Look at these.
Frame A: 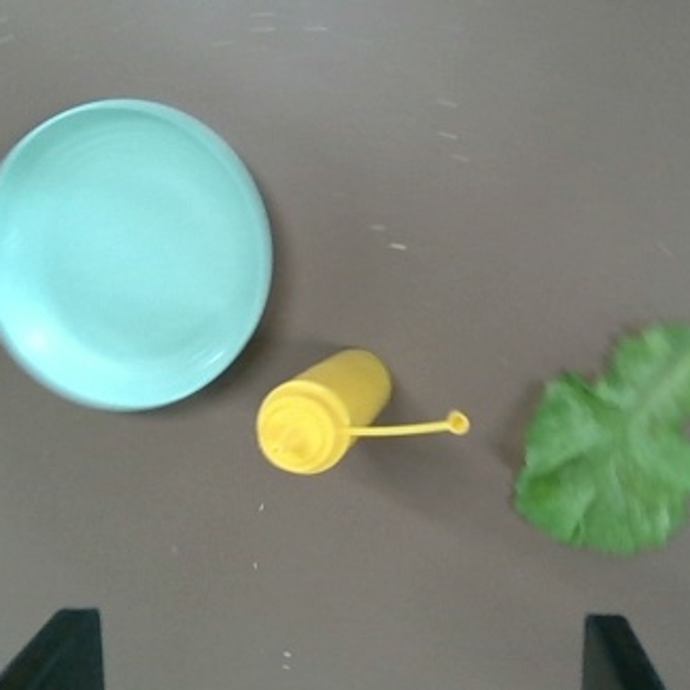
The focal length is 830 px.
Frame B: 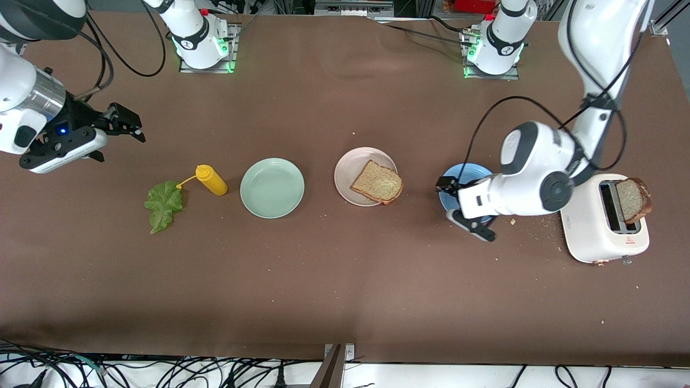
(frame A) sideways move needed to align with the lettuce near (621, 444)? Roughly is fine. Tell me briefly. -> Estimate: 15 cm to the right.
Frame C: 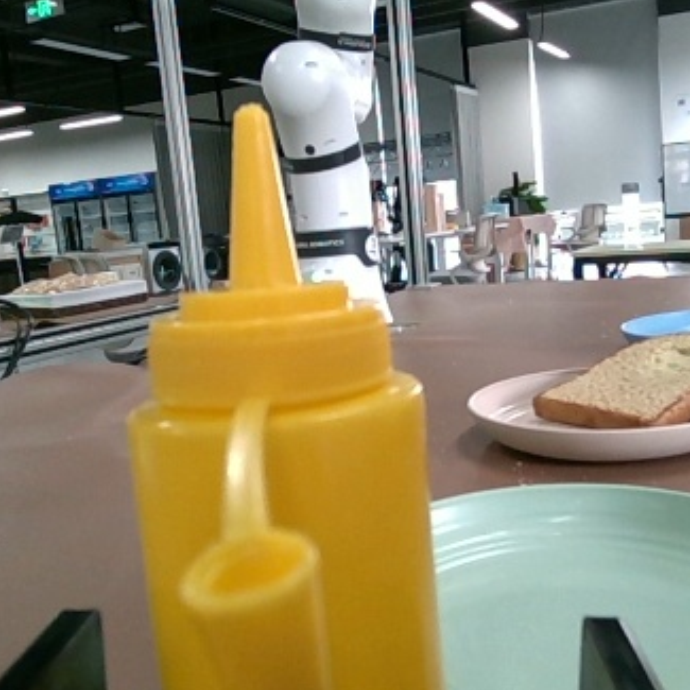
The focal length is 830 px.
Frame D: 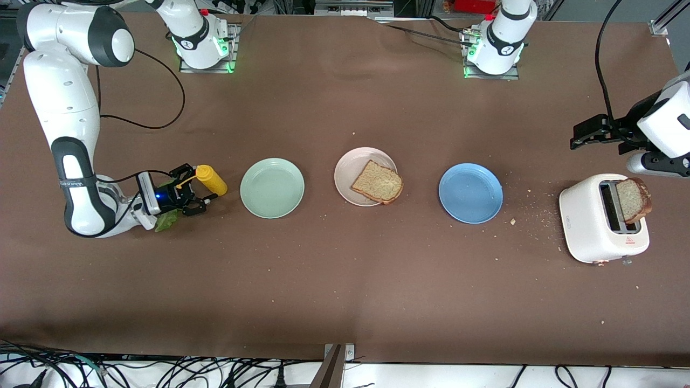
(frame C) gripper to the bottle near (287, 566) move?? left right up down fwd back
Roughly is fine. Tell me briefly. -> Should be 1 cm to the left, 4 cm up and 5 cm back.
